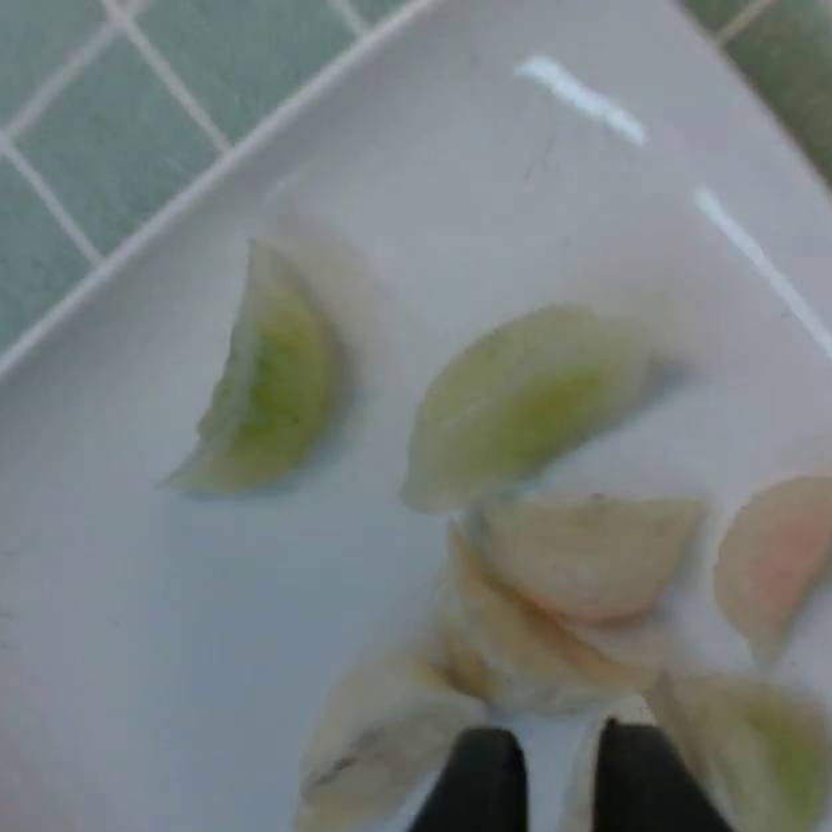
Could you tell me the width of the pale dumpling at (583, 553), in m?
0.03 m.
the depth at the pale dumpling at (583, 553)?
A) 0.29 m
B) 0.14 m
A)
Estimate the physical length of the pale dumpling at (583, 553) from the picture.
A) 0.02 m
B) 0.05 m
B)
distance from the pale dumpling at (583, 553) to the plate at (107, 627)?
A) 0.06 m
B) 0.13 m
B)
